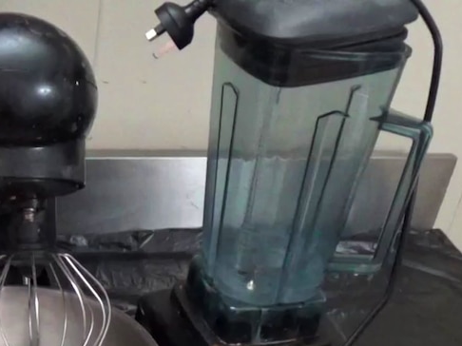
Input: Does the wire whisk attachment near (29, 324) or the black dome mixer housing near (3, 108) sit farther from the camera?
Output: The wire whisk attachment.
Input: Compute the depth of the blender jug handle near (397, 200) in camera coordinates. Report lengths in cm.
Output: 91.3 cm.
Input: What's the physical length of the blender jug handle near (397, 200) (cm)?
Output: 12.4 cm.
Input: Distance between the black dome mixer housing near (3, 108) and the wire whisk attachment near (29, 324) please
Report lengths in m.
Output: 0.224 m.
